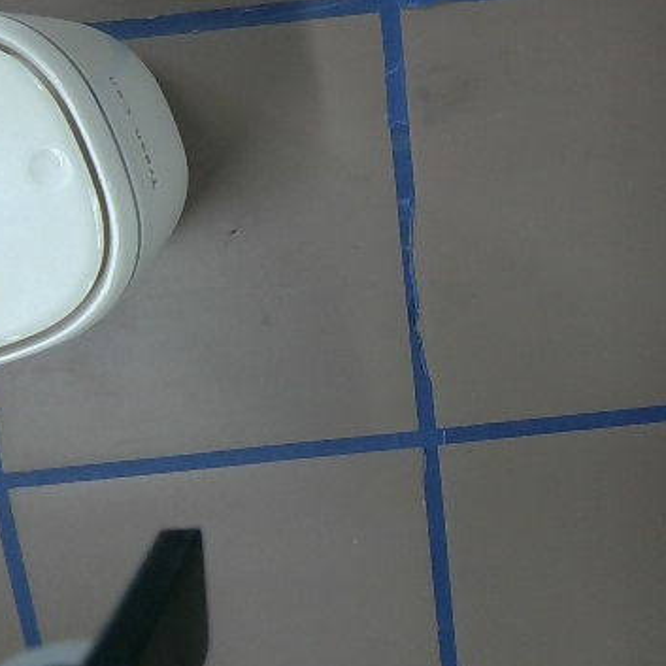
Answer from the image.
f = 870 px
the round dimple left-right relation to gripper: left
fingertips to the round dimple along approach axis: 6.3 in
